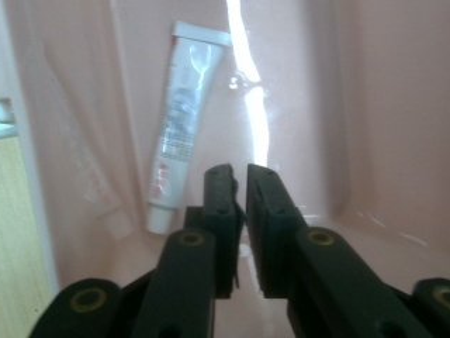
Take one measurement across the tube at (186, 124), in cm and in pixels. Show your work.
Physical span ≈ 11.3 cm
Edge pixels: (175, 207), (201, 27)
Span in the image = sqrt((201 - 175)^2 + (207 - 27)^2) = 182 px
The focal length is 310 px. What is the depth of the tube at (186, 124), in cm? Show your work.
Distance = focal length * physical span / span in the image = 310 * 11.3 / 182 = 19.2 cm
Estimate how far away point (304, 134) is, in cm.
20.9
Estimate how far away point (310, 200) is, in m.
0.217
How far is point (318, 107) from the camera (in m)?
0.206
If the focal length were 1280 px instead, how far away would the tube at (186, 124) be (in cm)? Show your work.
Distance = focal length * physical span / span in the image = 1280 * 11.3 / 182 = 79.5 cm
